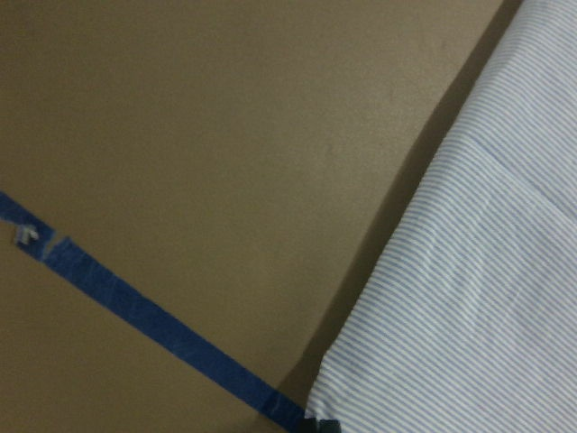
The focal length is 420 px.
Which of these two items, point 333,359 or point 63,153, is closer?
point 63,153

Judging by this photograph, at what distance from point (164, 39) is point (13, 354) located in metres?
0.122

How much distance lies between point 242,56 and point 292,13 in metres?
0.031

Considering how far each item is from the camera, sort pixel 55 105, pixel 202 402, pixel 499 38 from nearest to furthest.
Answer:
pixel 55 105 → pixel 202 402 → pixel 499 38

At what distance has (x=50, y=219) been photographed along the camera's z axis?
0.142 m

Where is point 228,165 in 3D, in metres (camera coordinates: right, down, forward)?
(-0.024, -0.021, 0.168)

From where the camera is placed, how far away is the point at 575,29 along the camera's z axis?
0.240 m

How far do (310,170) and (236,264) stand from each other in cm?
5.2

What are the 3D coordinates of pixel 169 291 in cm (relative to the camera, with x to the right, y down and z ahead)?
(-4.5, 2.8, 16.0)

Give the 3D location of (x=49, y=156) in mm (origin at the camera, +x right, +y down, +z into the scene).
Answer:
(-81, -21, 141)

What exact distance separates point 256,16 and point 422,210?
0.372 feet

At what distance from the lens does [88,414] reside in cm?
14.8

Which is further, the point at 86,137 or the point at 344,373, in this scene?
the point at 344,373

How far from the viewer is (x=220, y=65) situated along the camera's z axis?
0.166 meters

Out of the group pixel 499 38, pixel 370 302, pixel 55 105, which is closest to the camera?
pixel 55 105

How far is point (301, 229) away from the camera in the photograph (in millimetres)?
183

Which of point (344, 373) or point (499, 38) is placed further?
point (499, 38)

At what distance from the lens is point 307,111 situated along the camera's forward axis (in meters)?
0.183

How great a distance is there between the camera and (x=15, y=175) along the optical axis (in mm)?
137

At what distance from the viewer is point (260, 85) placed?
174mm

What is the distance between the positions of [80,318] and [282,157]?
3.87 inches

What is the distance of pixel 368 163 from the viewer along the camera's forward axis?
19.6cm
